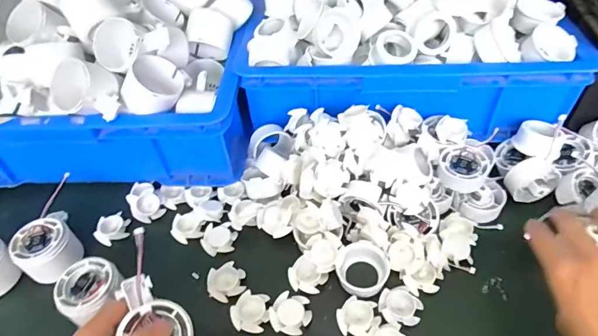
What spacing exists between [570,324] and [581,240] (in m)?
0.07

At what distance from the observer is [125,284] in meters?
0.35

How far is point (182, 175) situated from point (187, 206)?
4.3cm

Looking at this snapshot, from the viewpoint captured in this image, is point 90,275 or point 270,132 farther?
point 270,132

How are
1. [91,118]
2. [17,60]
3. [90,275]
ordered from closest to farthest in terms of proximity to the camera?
[90,275]
[91,118]
[17,60]

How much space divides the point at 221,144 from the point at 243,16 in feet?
0.63

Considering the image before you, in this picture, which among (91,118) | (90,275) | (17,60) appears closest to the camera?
(90,275)

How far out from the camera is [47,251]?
1.373ft

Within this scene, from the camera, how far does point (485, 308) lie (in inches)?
15.57

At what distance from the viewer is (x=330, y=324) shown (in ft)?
1.30

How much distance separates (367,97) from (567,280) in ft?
0.90

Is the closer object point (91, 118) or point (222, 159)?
point (91, 118)

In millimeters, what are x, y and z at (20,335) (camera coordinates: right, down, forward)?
(-305, 184, 436)

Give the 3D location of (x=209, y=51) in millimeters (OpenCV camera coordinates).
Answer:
(-127, -166, 563)

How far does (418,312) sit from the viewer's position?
39.3cm

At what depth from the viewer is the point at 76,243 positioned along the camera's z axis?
0.45m

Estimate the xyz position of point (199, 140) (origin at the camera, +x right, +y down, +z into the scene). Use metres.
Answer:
(-0.116, -0.032, 0.463)

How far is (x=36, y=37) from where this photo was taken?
0.49 metres

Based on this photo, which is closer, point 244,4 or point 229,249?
point 229,249

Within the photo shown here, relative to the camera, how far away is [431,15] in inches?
18.13

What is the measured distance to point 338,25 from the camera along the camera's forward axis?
0.49 metres

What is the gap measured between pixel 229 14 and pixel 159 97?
0.561 feet

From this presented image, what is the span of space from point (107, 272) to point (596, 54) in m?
0.57
